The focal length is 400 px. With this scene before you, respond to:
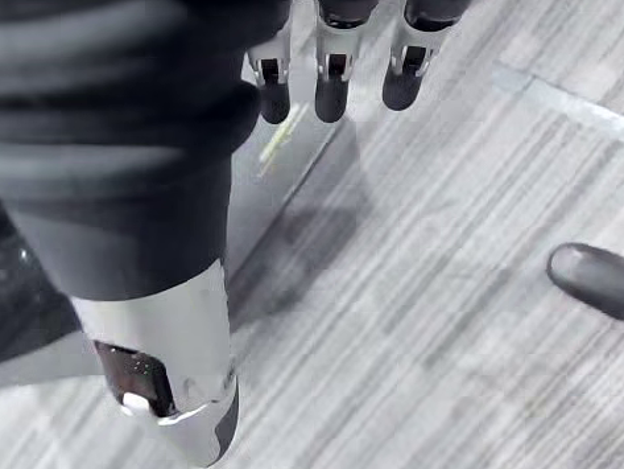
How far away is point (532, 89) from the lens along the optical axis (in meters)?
0.572

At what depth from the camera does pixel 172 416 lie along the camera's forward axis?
0.242ft

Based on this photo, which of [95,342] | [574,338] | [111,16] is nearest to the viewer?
[111,16]

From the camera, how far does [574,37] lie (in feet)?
1.839

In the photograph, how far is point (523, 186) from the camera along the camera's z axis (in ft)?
1.838

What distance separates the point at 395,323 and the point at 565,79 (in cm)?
41.9

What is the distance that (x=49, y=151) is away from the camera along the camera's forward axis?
48mm

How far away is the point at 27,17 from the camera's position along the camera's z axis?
3.9 cm

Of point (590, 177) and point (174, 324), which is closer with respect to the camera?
point (174, 324)

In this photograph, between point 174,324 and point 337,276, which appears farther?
point 337,276

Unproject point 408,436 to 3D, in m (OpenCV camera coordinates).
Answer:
(0.134, 0.282, 0.570)

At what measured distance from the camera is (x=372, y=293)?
61.9cm

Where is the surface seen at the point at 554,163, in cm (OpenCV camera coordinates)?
(33.1, -9.8, 54.9)

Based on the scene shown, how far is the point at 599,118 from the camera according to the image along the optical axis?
53.6 cm

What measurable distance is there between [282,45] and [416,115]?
53.4 centimetres

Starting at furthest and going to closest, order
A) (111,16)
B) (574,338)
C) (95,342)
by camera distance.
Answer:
(574,338), (95,342), (111,16)

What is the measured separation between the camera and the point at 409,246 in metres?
0.606

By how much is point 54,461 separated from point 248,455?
1.508 feet

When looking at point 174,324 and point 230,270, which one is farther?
point 230,270

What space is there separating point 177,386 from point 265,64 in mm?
106

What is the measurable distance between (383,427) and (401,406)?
0.042 meters

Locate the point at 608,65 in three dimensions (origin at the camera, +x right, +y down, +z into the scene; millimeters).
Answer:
(402, -230, 540)

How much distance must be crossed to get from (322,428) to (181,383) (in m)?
0.608
